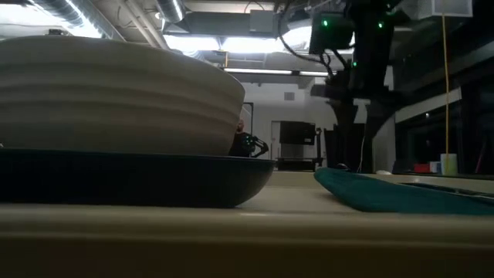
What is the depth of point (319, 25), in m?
0.404
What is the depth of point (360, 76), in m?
0.413
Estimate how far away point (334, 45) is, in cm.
41.5
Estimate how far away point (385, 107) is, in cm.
43.3
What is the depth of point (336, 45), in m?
0.415
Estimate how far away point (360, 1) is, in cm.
38.9
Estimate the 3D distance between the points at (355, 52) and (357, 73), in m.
0.040
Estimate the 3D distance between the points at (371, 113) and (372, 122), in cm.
1.7
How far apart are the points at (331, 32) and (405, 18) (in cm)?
11.3
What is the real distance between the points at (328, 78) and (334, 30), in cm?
9.5
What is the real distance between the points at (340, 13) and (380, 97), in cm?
15.7
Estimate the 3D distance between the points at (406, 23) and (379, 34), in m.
0.047
